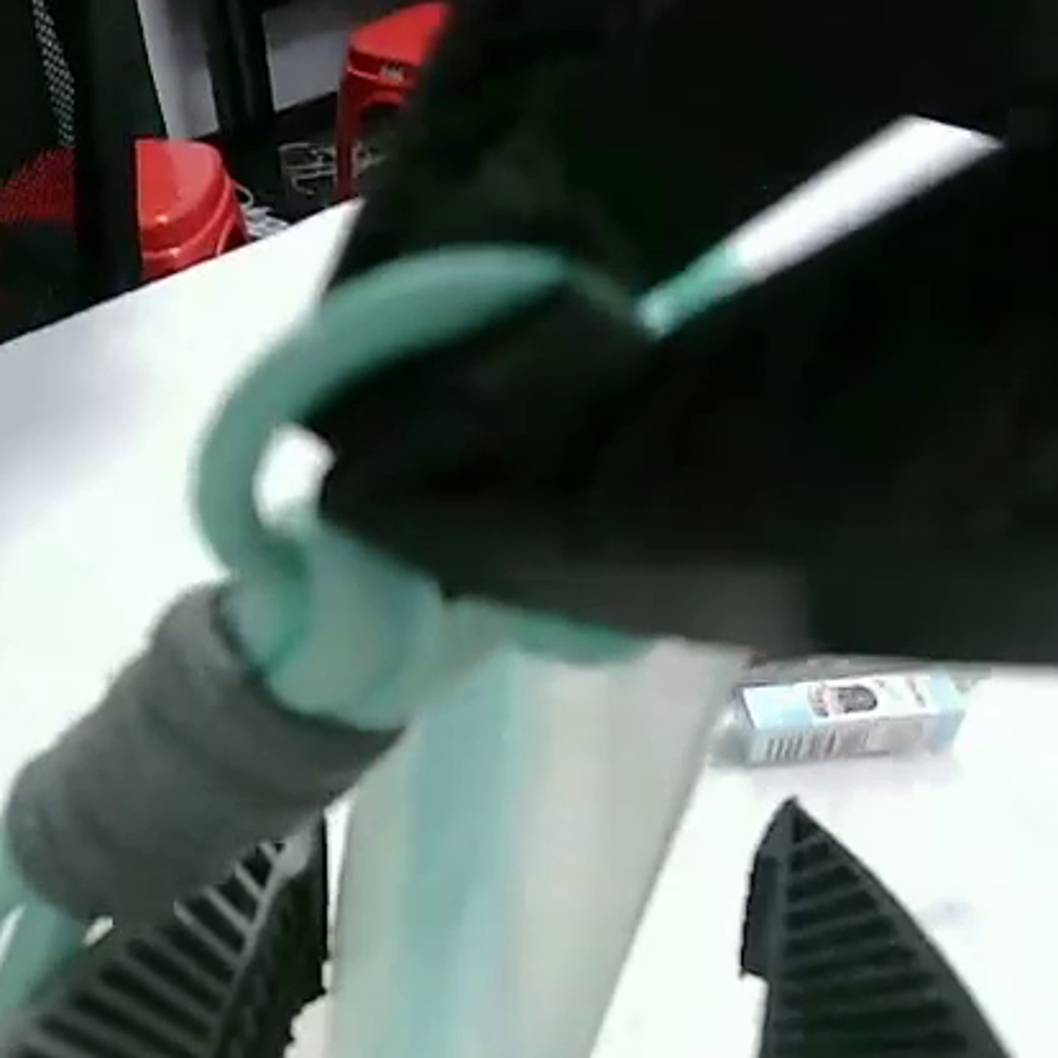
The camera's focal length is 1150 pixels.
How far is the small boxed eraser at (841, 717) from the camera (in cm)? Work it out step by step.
True size ~ 5.7 cm
Edges: (746, 726), (965, 706)
Size in the image = sqrt((965 - 746)**2 + (726 - 706)**2) = 220 px
Distance from the camera = focal length * true size / size in the image = 1150 * 5.7 / 220 = 29.8 cm
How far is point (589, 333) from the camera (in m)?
0.065
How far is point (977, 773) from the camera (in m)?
0.309
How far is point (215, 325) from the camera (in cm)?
50.4
